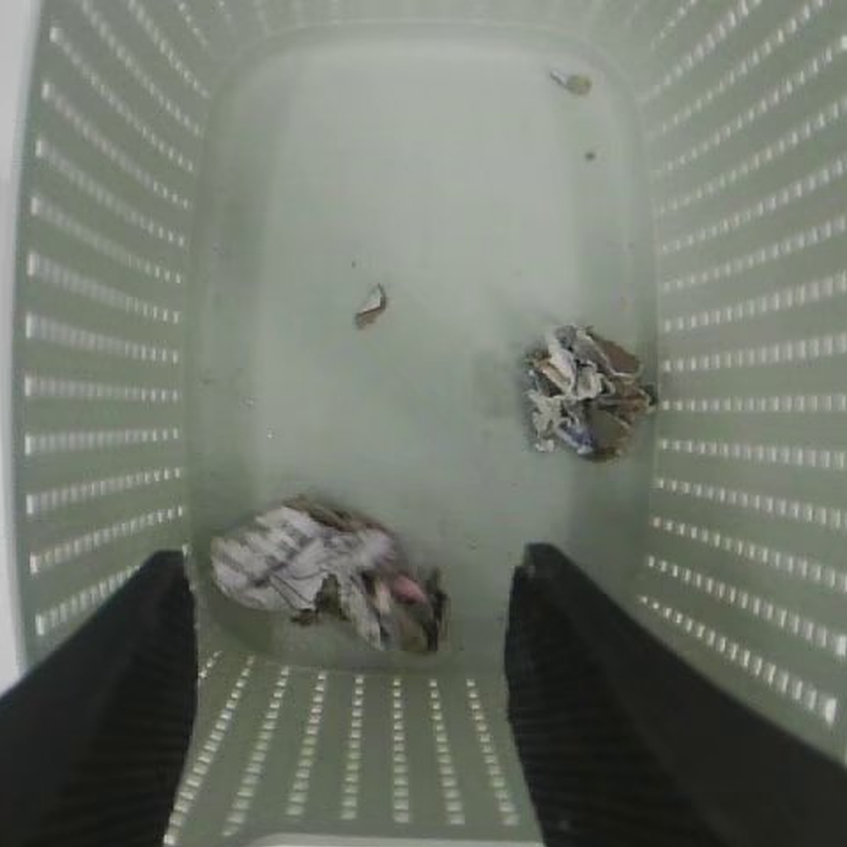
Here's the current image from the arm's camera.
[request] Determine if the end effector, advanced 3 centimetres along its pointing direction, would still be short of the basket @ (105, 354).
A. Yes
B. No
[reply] A
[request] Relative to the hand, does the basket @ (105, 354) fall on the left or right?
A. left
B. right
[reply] A
